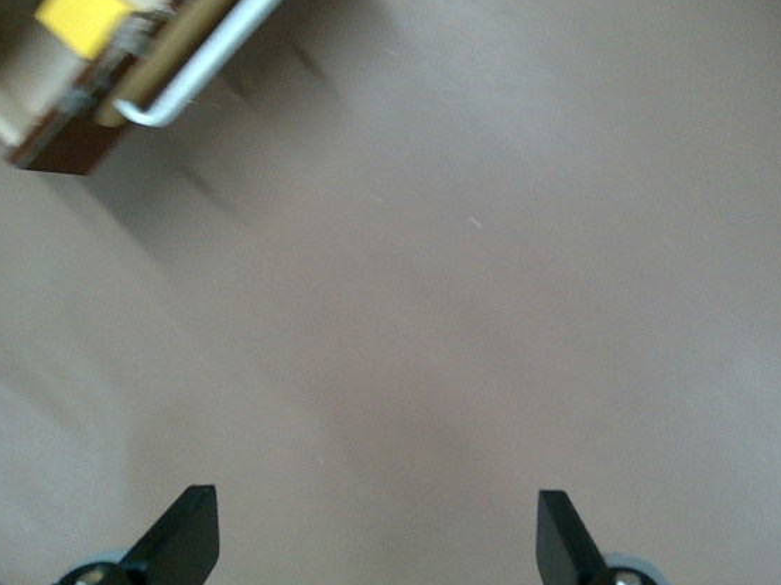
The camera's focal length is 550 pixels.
how far in front of the tool tip is the handle at (x=205, y=50), along the approach
Answer: 30.2 cm
Identify whether the block at (x=85, y=6) is left or right of the gripper in the image.
Answer: left
Left or right: where is the handle at (x=205, y=50) relative to the jaws?
Answer: left
How far is the block at (x=85, y=6) in front of your fingers, counting only the gripper's forward direction?
Answer: 26.6 cm
